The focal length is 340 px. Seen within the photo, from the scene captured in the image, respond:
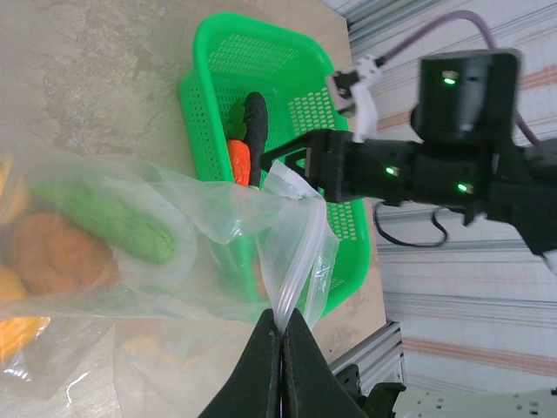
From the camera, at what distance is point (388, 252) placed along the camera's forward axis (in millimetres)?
813

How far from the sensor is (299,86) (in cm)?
54.4

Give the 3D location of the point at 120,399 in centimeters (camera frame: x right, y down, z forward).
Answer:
(-15.6, 19.4, 33.9)

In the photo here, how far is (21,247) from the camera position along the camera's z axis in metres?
0.28

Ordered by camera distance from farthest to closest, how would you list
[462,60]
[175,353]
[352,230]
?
[352,230], [175,353], [462,60]

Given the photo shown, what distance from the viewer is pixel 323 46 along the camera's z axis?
69.7cm

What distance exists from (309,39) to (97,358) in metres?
0.47

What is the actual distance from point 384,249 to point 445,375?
0.30 m

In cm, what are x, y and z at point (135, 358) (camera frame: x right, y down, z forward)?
(-14.7, 16.0, 35.5)

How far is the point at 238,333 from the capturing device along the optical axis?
44.1 cm

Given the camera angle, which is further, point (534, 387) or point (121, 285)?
point (534, 387)

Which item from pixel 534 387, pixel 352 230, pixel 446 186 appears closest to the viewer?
pixel 446 186

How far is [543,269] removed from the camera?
61.6 centimetres

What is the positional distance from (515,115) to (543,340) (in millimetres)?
589

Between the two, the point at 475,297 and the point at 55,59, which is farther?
the point at 475,297

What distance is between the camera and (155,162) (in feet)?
1.30

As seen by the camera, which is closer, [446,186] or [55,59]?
[446,186]

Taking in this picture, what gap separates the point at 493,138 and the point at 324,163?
0.13m

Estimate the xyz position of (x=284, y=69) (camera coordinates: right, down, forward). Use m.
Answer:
(0.014, -0.211, 0.519)

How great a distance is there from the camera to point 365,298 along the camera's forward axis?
2.316 ft

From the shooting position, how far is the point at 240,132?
46.2cm

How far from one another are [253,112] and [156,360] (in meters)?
0.33

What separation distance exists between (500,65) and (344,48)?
1.928ft
